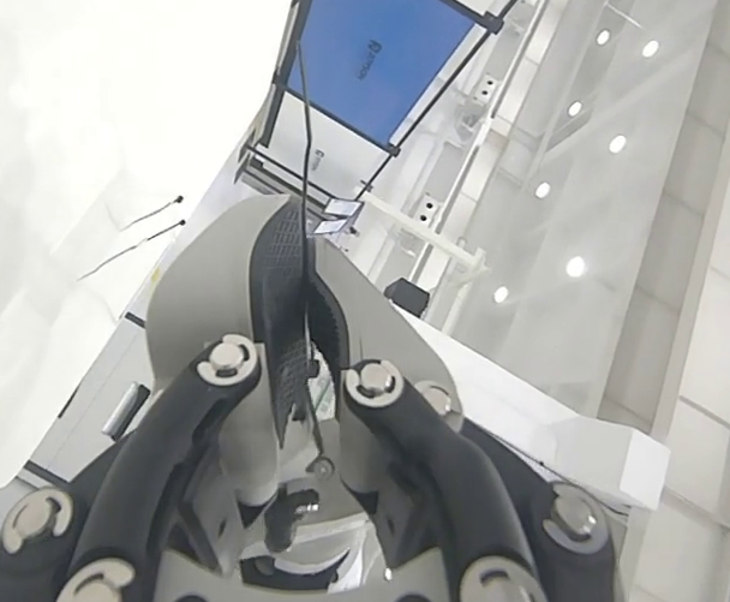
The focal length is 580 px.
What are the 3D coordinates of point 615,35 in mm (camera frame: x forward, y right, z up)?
(5865, 2687, 2876)

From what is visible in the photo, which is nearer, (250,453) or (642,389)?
(250,453)

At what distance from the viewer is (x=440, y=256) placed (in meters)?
5.901

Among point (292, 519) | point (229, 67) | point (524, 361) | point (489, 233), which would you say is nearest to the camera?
point (292, 519)

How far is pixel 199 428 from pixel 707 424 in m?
4.787

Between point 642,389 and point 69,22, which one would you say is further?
point 642,389

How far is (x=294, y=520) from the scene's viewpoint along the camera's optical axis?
216 mm

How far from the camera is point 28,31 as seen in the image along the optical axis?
0.199m

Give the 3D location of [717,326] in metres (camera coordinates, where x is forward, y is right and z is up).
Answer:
(4.211, 2.484, -0.147)

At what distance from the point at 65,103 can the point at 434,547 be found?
282 millimetres

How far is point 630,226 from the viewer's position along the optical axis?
4758 millimetres

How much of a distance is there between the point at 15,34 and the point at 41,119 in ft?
0.203

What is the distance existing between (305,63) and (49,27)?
291.0 cm

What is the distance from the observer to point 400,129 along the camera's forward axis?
118.63 inches

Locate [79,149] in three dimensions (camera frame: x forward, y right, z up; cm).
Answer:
(30.8, -17.6, 9.3)

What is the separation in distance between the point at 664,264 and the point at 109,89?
5.017m

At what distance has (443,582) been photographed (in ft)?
0.238

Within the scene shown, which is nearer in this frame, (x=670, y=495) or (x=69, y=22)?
(x=69, y=22)

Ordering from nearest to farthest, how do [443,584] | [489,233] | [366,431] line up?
[443,584] → [366,431] → [489,233]

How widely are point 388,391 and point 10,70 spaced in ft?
0.713

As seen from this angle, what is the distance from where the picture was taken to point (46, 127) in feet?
0.841

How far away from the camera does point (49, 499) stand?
0.076 m

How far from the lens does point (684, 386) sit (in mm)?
4153
